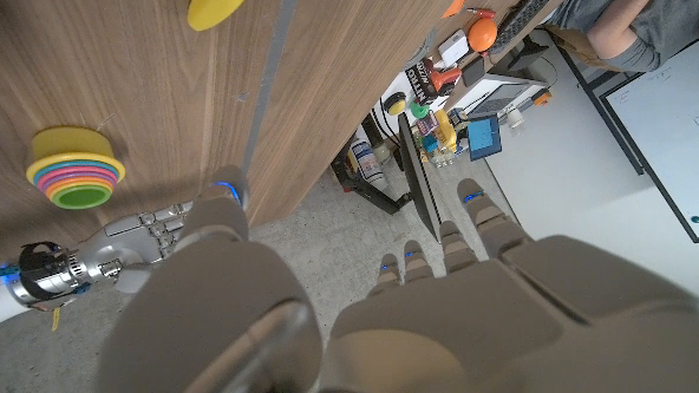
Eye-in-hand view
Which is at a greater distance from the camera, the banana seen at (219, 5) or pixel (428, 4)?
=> pixel (428, 4)
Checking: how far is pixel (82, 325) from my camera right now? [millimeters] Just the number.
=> 669
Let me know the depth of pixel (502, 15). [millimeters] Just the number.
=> 829
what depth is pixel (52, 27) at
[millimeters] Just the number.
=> 245
